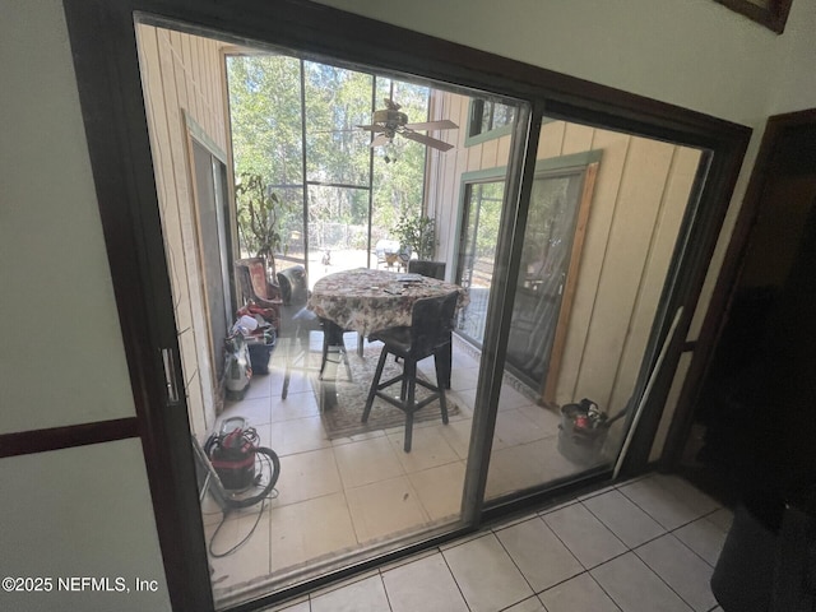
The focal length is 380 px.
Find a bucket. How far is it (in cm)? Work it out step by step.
Location: (582, 432)
Opposite edges: (580, 464), (584, 399)
Span in pixels = √((584 - 580)² + (464 - 399)²) = 65 px
Actual span ≈ 44.3 cm
Depth = focal length × actual span / span in pixels = 380 × 44.3 / 65 = 259.0 cm
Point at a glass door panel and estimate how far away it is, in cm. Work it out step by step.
Location: (478, 253)
Opposite edges: (471, 341), (483, 182)
Span in pixels = √((483 - 471)² + (341 - 182)²) = 159 px
Actual span ≈ 163.0 cm
Depth = focal length × actual span / span in pixels = 380 × 163.0 / 159 = 389.6 cm
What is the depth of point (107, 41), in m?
1.161
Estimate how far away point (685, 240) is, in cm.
220.0
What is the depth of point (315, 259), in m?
3.437
